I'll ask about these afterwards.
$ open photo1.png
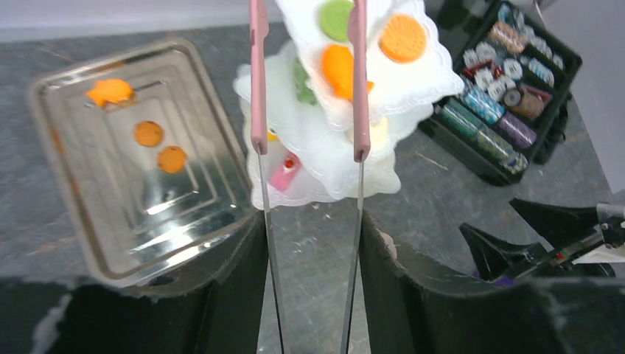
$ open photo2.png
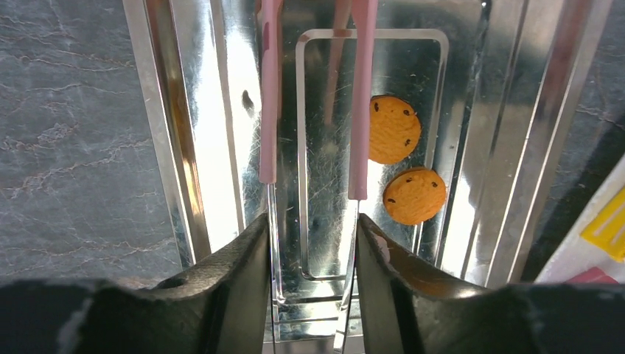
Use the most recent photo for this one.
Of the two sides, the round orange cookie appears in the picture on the right.
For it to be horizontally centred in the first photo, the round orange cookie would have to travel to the right.
